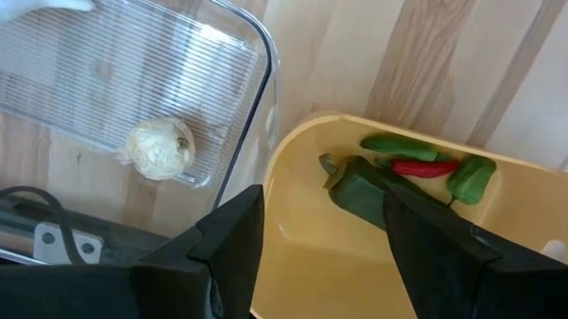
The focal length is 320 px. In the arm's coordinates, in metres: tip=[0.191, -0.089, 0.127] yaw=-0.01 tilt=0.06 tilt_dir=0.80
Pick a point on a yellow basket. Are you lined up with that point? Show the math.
Yellow basket: at (527, 205)
Where the gripper would land: (302, 116)
Gap right in the image ≈ 0.165 m
Gap up in the image ≈ -0.060 m
Image right, in the arm's axes = (cos(yaw), sin(yaw)) = (cos(-0.01), sin(-0.01)) = (1.000, -0.010)
Image up, in the arm's axes = (-sin(yaw), cos(yaw)) = (0.010, 1.000)
Move = gap right * image right + gap up * image up = 0.165 * (1.000, -0.010) + (-0.060) * (0.010, 1.000) = (0.164, -0.062) m
Target = tip + move = (0.191, -0.089) + (0.164, -0.062) = (0.355, -0.151) m
Length of the move = sqrt(0.164^2 + (-0.062)^2) = 0.175 m
Lined up (within 0.02 m)? 0.175 >= 0.02, so no
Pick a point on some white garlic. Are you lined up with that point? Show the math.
White garlic: at (160, 147)
Where the gripper would land: (302, 116)
Gap right in the image ≈ -0.094 m
Gap up in the image ≈ -0.011 m
Image right, in the arm's axes = (cos(yaw), sin(yaw)) = (cos(-0.01), sin(-0.01)) = (1.000, -0.010)
Image up, in the arm's axes = (-sin(yaw), cos(yaw)) = (0.010, 1.000)
Move = gap right * image right + gap up * image up = -0.094 * (1.000, -0.010) + (-0.011) * (0.010, 1.000) = (-0.094, -0.010) m
Target = tip + move = (0.191, -0.089) + (-0.094, -0.010) = (0.097, -0.099) m
Length of the move = sqrt((-0.094)^2 + (-0.010)^2) = 0.095 m
Lined up (within 0.02 m)? 0.095 >= 0.02, so no
